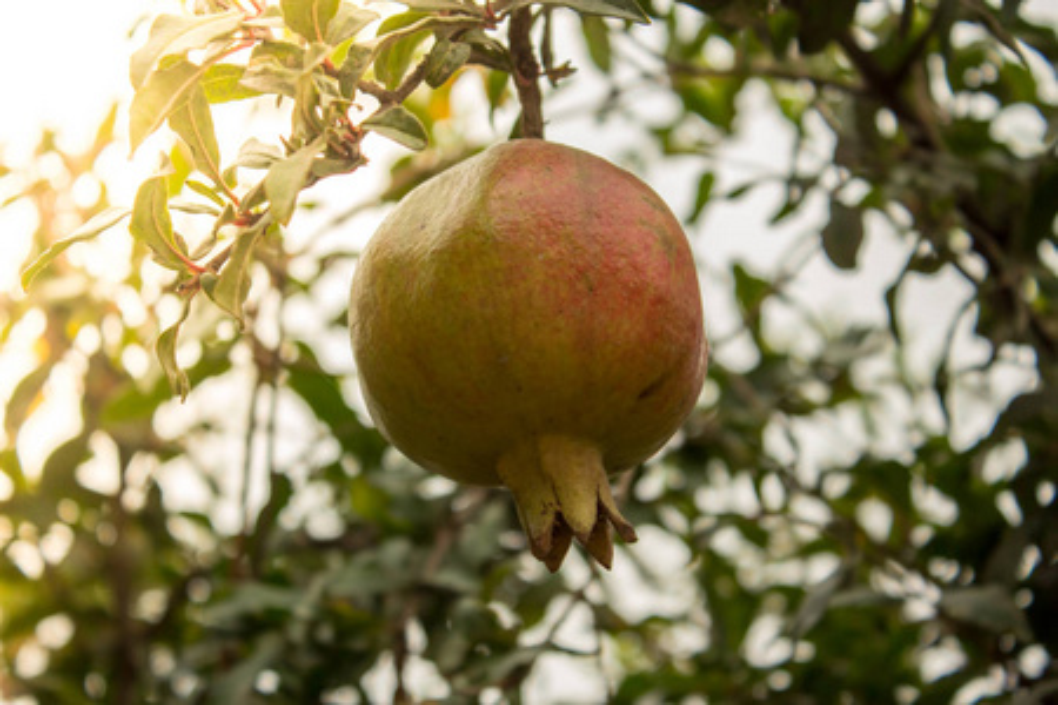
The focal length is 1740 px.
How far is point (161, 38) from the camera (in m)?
0.40
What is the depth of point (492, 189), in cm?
42.5
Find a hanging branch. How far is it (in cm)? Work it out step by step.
Position in the image: (527, 74)
Opposite edges: (518, 10), (534, 137)
Apparent size = √((534 − 518)² + (137 − 10)²) = 128 px
Actual size ≈ 3.5 cm
Depth = focal length × actual size / apparent size = 1740 × 3.5 / 128 = 47.6 cm
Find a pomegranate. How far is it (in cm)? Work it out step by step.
Position in the image: (530, 332)
Opposite edges: (492, 149), (600, 562)
Apparent size = √((600 − 492)² + (562 − 149)²) = 427 px
Actual size ≈ 10.4 cm
Depth = focal length × actual size / apparent size = 1740 × 10.4 / 427 = 42.4 cm
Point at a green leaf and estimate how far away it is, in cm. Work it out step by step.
Position in the image: (179, 38)
Opposite edges: (130, 64), (240, 12)
Apparent size = √((240 − 130)² + (64 − 12)²) = 122 px
Actual size ≈ 2.8 cm
Depth = focal length × actual size / apparent size = 1740 × 2.8 / 122 = 39.9 cm
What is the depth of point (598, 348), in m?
0.41
